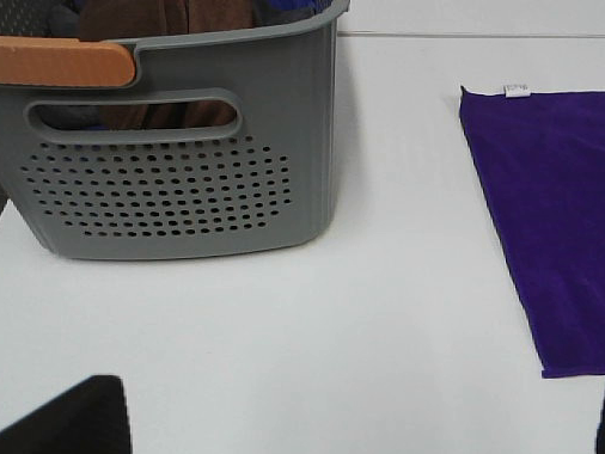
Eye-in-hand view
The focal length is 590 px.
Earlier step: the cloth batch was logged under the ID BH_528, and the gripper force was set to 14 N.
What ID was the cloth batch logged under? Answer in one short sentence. The cloth batch was logged under the ID BH_528.
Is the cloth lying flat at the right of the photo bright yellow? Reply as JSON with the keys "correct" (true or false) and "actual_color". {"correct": false, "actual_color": "purple"}
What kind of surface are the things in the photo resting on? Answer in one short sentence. They are resting on a plain, smooth white surface.
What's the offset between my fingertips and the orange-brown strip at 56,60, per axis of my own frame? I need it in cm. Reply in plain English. The move that takes the tool tip to the orange-brown strip at 56,60, in its own frame, is 15.5 centimeters to the left, 6.0 centimeters up and 22.3 centimeters forward.
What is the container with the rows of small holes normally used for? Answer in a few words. Holding or carrying laundry
